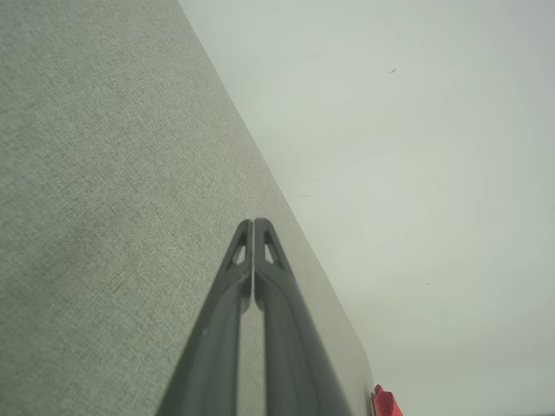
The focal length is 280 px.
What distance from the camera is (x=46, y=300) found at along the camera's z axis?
12.0cm

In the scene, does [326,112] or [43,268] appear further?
[326,112]

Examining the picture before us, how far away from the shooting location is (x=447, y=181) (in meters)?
0.630

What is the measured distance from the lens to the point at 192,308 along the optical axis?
0.200 metres

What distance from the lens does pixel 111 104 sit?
0.195 m

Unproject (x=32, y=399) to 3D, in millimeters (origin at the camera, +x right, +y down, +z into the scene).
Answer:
(-107, 84, 103)

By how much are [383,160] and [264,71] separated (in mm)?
304

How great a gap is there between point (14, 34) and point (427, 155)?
65.0 centimetres

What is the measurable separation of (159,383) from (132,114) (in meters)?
0.195

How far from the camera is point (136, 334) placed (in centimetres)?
15.5

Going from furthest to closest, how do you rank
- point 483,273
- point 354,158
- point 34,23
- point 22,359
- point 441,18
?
1. point 483,273
2. point 354,158
3. point 441,18
4. point 34,23
5. point 22,359

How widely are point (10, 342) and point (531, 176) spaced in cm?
83.0

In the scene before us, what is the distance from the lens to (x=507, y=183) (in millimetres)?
624

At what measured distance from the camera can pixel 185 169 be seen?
0.251m

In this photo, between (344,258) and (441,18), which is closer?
(441,18)

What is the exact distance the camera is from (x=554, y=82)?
49.9 centimetres

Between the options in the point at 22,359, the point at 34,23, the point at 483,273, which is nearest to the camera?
the point at 22,359

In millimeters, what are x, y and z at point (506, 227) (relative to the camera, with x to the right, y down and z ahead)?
(532, 47, 678)

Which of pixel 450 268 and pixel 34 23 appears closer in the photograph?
pixel 34 23

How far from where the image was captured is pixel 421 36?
1.639ft

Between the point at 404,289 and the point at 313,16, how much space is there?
697 millimetres

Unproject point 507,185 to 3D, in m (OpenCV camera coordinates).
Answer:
(0.489, -0.047, 0.626)

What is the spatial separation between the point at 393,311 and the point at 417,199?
14.91 inches
